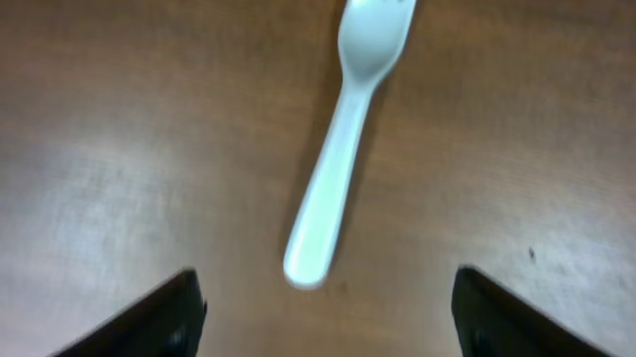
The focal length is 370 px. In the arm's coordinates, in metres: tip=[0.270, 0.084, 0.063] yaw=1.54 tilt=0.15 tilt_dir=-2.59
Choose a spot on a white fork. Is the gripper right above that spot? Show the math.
White fork: at (379, 9)
Where the gripper would land: (342, 183)
Offset right in the picture ≈ 0.013 m
Offset up in the picture ≈ 0.071 m
Picture right, in the arm's axes = (cos(yaw), sin(yaw)) = (cos(1.54), sin(1.54)) = (0.031, 1.000)
Picture up, in the arm's axes = (-sin(yaw), cos(yaw)) = (-1.000, 0.031)
Move = offset right * picture right + offset up * picture up = 0.013 * (0.031, 1.000) + 0.071 * (-1.000, 0.031) = (-0.071, 0.015) m
New position = tip + move = (0.270, 0.084) + (-0.071, 0.015) = (0.199, 0.099) m
Length of the move = sqrt((-0.071)^2 + 0.015^2) = 0.073 m
Lined up (within 0.02 m)? 0.073 >= 0.02, so no
